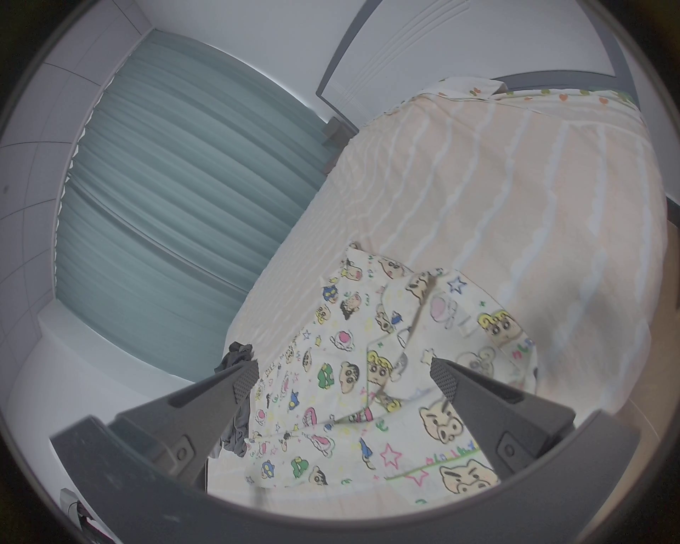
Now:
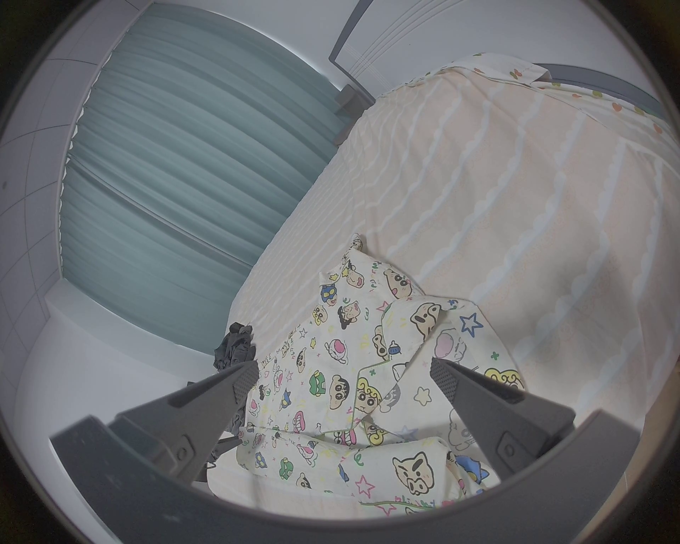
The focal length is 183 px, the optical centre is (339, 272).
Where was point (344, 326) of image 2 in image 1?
[348, 317]
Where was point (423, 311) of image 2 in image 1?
[415, 279]
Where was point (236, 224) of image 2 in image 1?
[231, 251]
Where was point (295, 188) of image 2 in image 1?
[288, 215]
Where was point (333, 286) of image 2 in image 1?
[333, 287]
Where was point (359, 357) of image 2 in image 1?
[365, 338]
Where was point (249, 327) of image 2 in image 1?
[249, 346]
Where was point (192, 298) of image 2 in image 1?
[187, 326]
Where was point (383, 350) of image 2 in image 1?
[386, 324]
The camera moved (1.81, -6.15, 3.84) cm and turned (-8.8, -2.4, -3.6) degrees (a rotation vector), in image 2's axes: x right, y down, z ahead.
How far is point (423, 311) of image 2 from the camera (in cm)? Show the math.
Same point in image 1: (415, 279)
Lens distortion: small
Corrected for the turn = (415, 279) rotated by (8.8, 2.4, 3.6) degrees = (425, 256)
Parallax in y = 256 - 311 = -55 px
Pixels from centre = 256 - 272 = -16 px
Depth = (focal length · move down - pixels from centre · move ahead) / parallax = (183 · (-6.15) - (-16) · 3.84) / (-55) = (-1125.45 - (-61.44)) / (-55) = -1064.01 / (-55) = 19.3 cm
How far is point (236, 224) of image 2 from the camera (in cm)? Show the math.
Same point in image 1: (231, 251)
Lens distortion: too large to triangulate
Depth ≈ 143.8 cm
